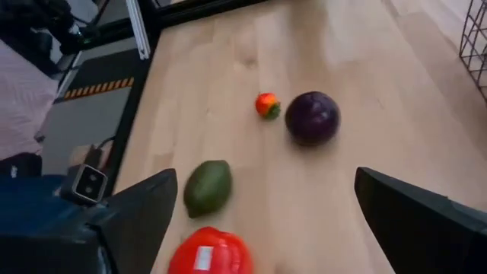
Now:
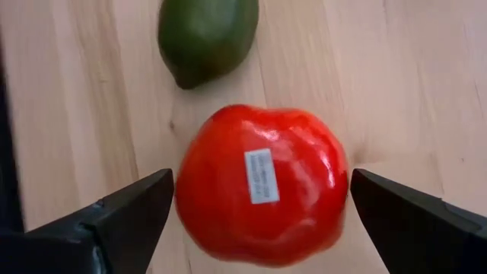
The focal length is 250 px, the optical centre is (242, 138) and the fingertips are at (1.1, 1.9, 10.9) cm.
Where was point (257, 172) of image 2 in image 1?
[204, 256]
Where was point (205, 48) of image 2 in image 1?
[199, 202]
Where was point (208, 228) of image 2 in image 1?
out of view
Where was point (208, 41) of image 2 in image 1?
[200, 199]
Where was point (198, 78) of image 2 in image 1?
[197, 214]
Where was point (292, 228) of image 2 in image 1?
out of view
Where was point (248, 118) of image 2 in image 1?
[210, 233]
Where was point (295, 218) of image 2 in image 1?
out of view
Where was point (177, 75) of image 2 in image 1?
[189, 212]
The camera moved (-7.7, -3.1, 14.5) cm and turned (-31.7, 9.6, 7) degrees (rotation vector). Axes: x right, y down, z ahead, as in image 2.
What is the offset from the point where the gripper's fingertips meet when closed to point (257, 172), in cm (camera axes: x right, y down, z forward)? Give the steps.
Match in image 1: (204, 256)
Lens distortion: small
With the camera's turn undone = (204, 256) rotated by (31.7, -9.6, -7) degrees = (170, 117)
Parallax in x = 170 − 257 = -87 px
Pixels from centre = 170 − 242 = -72 px
Depth = (focal length × move right − pixels from centre × move ahead) / parallax = (250 × (-7.7) − (-72) × 14.5) / (-87) = (-1925 − (-1044)) / (-87) = -881 / (-87) = 10.1 cm
Right of the camera = (x − centre x) × depth / focal length = (257 − 242) × 10.1 / 250 = 0.6 cm
Down from the camera = (y − centre y) × depth / focal length = (172 − 138) × 10.1 / 250 = 1.4 cm
Offset = (right, down, depth) − fingertips = (0.6, 1.4, 10.1) − (1.1, 1.9, 10.9) = (-0.5, -0.5, -0.8) cm
If I closed now, would that point be between the fingertips? yes
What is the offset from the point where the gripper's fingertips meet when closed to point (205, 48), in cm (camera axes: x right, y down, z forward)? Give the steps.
Match in image 1: (199, 202)
Lens distortion: small
With the camera's turn undone = (199, 202) rotated by (31.7, -9.6, -7) degrees = (152, 68)
Parallax in x = 152 − 205 = -53 px
Pixels from centre = 152 − 242 = -90 px
Depth = (focal length × move right − pixels from centre × move ahead) / parallax = (250 × (-7.7) − (-90) × 14.5) / (-53) = (-1925 − (-1305)) / (-53) = -620 / (-53) = 11.7 cm
Right of the camera = (x − centre x) × depth / focal length = (205 − 242) × 11.7 / 250 = -1.7 cm
Down from the camera = (y − centre y) × depth / focal length = (48 − 138) × 11.7 / 250 = -4.2 cm
Offset = (right, down, depth) − fingertips = (-1.7, -4.2, 11.7) − (1.1, 1.9, 10.9) = (-2.8, -6.1, 0.8) cm
If I closed now, would that point be between the fingertips? no
